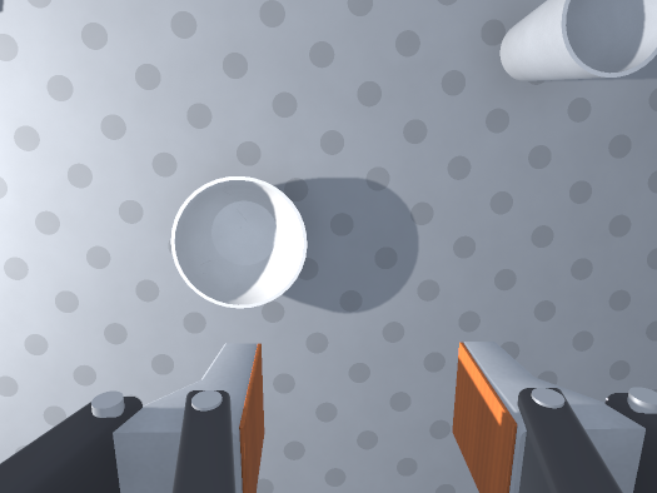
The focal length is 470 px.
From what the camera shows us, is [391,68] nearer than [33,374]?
Yes

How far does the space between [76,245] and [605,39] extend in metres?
0.47

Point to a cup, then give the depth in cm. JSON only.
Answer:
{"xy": [597, 25], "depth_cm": 36.2}

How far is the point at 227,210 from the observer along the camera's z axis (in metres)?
0.42

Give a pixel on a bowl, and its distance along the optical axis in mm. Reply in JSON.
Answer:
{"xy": [239, 242], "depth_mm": 426}

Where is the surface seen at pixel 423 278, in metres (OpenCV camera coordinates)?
(0.091, 0.030, 0.453)

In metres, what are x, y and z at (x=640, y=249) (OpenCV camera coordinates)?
(0.301, 0.003, 0.464)

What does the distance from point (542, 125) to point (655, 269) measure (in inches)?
7.33

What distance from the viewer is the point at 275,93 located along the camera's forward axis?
404 millimetres

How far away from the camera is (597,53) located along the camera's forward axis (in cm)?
36.2

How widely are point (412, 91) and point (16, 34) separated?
33.9 centimetres

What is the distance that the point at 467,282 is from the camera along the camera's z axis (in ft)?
1.50

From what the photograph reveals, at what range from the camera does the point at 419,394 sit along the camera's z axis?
480 mm

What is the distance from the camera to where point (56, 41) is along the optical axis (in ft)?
1.25

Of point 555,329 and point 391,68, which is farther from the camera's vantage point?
point 555,329

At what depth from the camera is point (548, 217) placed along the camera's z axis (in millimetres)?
449

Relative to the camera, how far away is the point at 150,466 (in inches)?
2.77

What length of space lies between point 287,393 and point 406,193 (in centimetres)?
22.8

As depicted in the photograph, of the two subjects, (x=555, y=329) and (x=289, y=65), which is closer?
(x=289, y=65)
